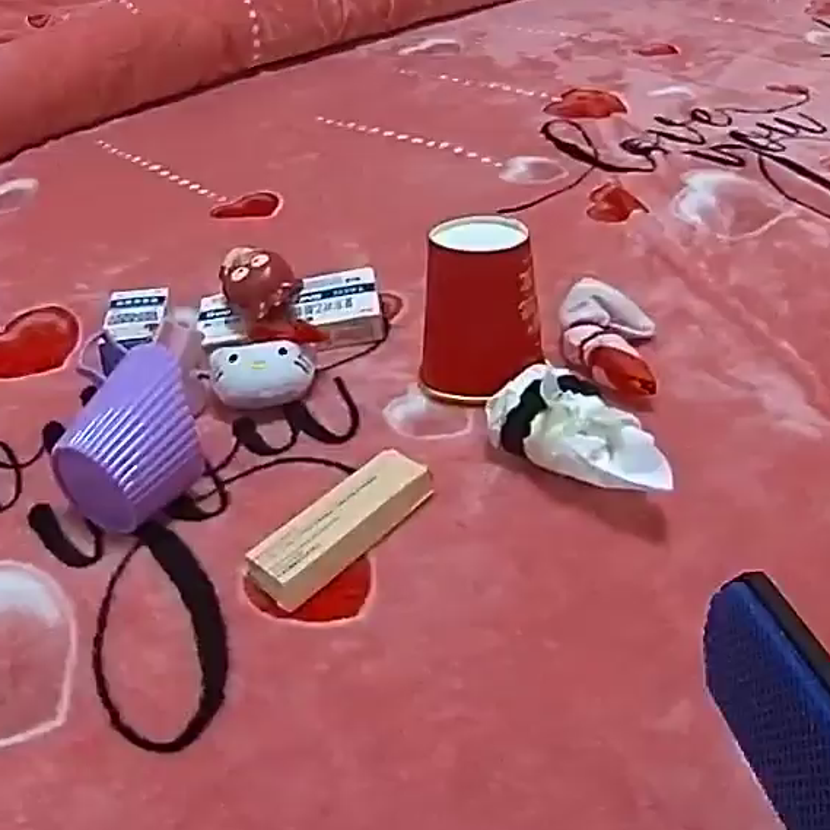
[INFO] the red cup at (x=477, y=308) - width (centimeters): 5.7
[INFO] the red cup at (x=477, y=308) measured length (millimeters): 96
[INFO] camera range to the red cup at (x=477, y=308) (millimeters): 440
